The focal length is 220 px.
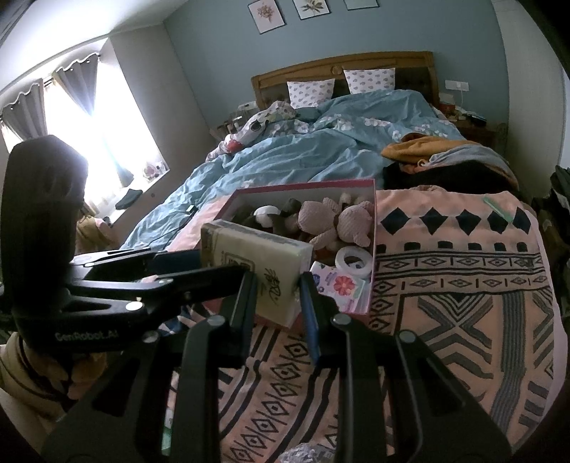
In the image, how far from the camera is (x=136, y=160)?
6.770 feet

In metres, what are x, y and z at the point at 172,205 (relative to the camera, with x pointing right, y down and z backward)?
(-0.539, -0.091, -1.050)

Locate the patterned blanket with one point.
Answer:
(463,285)

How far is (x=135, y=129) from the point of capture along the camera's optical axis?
191.0cm

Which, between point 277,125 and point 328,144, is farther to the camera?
point 277,125

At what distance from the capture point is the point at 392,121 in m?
1.10

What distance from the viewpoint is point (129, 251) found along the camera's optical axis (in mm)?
153

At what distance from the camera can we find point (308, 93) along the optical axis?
1.64 metres

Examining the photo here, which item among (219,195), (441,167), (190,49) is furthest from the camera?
(190,49)

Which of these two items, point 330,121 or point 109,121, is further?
point 109,121

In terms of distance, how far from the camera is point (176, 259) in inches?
5.98

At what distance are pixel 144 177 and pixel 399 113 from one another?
2557 mm

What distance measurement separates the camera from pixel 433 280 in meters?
0.27

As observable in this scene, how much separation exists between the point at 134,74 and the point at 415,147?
271.8 centimetres

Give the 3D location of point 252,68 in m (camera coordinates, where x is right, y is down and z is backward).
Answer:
(-0.256, -1.672, -1.926)

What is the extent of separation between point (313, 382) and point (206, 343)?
238 mm

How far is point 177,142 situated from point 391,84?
233.1cm

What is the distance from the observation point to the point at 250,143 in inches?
50.22
